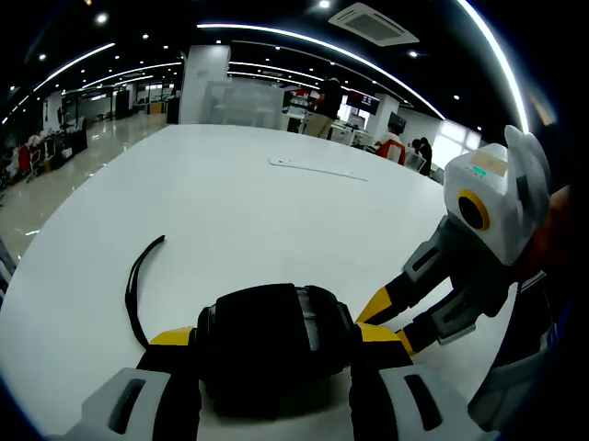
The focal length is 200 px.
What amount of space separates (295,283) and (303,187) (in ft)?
0.767

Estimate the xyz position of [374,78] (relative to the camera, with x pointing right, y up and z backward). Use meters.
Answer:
(2.762, 4.761, -4.064)

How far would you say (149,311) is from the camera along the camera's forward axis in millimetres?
130

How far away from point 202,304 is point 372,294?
0.580 ft

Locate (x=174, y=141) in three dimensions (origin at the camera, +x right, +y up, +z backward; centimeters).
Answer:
(-35.1, 29.5, -50.5)

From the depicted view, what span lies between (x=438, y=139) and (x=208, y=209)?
23.133 feet

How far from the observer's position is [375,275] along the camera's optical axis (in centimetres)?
22.3

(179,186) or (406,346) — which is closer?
(406,346)

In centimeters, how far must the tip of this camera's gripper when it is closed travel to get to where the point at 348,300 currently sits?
9.5

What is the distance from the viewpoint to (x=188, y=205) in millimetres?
257

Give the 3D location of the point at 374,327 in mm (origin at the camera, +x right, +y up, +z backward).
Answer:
(50, -52, -92)

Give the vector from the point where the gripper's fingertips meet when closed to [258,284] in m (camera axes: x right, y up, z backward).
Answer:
(-0.028, 0.010, -0.067)

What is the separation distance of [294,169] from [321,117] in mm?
2841

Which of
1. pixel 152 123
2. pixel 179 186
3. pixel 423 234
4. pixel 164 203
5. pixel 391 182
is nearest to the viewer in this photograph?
pixel 164 203

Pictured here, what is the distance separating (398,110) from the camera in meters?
5.221

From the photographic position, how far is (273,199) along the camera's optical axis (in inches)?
12.39

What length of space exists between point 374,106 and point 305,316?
4704mm

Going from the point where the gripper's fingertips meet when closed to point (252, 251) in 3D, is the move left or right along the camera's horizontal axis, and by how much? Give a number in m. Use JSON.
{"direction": "left", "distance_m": 0.038}

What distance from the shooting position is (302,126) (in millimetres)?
3565

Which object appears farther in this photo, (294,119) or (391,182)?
(294,119)

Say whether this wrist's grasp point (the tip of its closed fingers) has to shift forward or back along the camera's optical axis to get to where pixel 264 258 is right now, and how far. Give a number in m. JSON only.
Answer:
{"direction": "forward", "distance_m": 0.094}

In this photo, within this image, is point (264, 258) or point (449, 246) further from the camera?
point (264, 258)

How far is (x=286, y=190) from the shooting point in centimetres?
35.0

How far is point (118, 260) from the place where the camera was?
15.6 centimetres

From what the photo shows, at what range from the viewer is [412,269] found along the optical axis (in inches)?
5.53

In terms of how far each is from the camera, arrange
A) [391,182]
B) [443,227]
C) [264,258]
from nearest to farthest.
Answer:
1. [443,227]
2. [264,258]
3. [391,182]

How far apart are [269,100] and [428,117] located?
6.681 meters
